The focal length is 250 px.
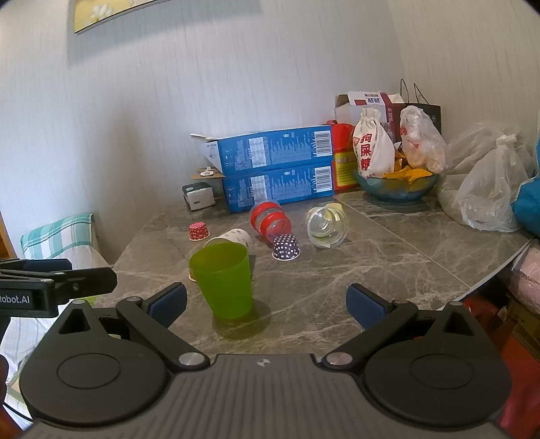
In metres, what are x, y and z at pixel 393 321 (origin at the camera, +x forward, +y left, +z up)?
(0.071, -0.042, -0.032)

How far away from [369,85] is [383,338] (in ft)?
3.650

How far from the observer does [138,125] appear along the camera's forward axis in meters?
0.792

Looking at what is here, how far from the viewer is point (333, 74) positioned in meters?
0.852

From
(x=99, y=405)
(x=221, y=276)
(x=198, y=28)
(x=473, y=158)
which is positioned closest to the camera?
(x=99, y=405)

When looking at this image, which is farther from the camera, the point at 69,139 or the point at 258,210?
the point at 69,139

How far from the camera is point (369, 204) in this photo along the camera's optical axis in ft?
2.005

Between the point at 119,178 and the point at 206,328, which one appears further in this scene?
the point at 119,178

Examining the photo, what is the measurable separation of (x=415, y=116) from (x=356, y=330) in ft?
1.653

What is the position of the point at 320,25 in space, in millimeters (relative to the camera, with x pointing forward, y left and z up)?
(767, -221, 806)

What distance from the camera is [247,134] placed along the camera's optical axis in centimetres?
62.5

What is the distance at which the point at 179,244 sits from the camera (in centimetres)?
55.9

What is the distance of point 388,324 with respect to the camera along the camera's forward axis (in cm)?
7.0

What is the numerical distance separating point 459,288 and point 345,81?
0.902m

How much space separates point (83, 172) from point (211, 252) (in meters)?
0.848

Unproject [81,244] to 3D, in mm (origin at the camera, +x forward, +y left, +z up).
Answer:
(763, 698, -77)

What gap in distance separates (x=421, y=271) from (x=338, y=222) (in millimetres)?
175

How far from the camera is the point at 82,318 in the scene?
0.070 meters

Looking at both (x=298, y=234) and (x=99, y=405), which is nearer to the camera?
(x=99, y=405)

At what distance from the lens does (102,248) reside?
0.914 metres

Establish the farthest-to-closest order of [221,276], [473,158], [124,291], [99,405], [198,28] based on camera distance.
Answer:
[198,28]
[473,158]
[124,291]
[221,276]
[99,405]

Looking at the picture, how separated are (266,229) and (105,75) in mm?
874

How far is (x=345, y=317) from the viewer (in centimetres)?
28.0
